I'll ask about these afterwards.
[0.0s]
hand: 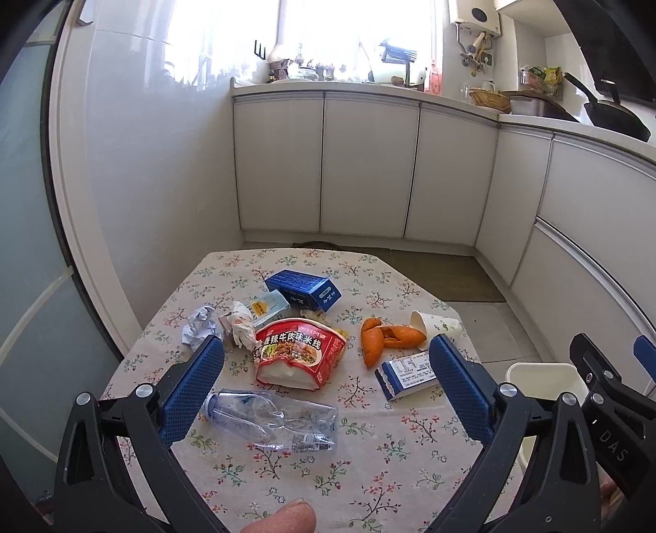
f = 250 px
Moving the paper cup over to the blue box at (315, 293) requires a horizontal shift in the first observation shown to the left.
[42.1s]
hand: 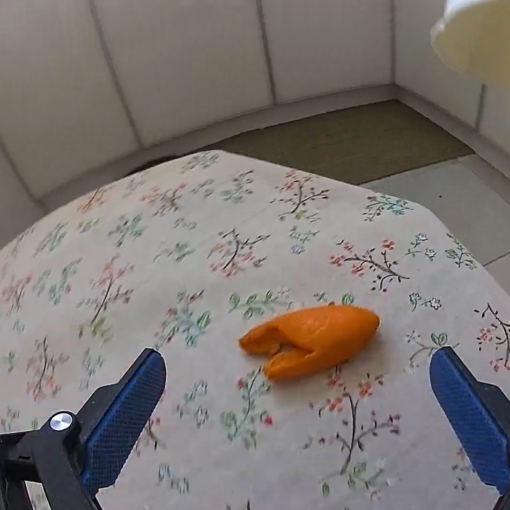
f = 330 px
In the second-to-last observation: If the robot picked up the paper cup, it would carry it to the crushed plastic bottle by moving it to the left in the frame.
